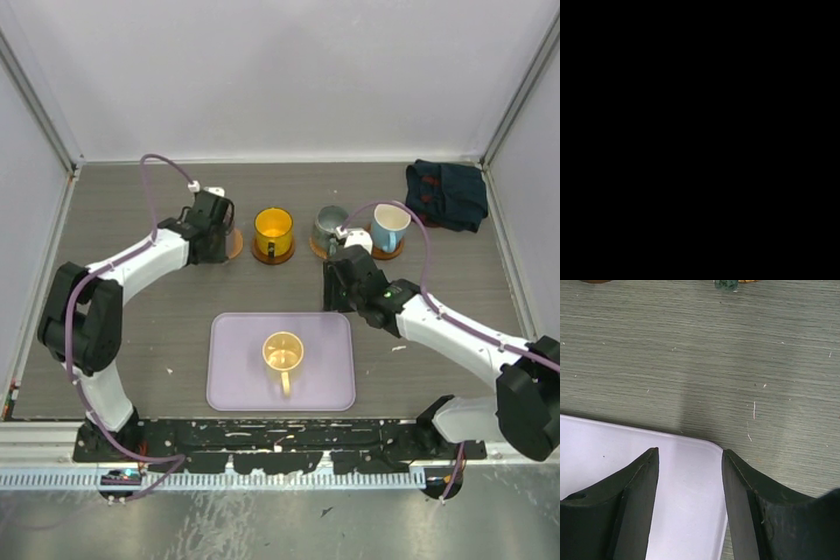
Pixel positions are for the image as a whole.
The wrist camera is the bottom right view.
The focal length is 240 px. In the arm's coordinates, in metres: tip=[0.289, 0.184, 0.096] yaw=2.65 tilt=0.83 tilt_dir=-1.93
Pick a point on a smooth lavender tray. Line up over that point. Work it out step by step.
Smooth lavender tray: pixel (565, 453)
Where the gripper would land: (702, 439)
Error right in the picture ≈ -0.149 m
Error up in the picture ≈ -0.018 m
Picture right, in the arm's axes = (cos(yaw), sin(yaw)) = (cos(2.65), sin(2.65)) = (-0.882, 0.472)
Picture up, in the arm's axes = (-sin(yaw), cos(yaw)) = (-0.472, -0.882)
Move = error right × picture right + error up × picture up = -0.149 × (-0.882, 0.472) + (-0.018) × (-0.472, -0.882) = (0.140, -0.054) m
New position = tip + move = (0.289, 0.184) + (0.140, -0.054) = (0.429, 0.130) m
Length of the move = √(0.140² + (-0.054)²) = 0.150 m
Already lined up (within 0.02 m)? 0.150 ≥ 0.02, so no
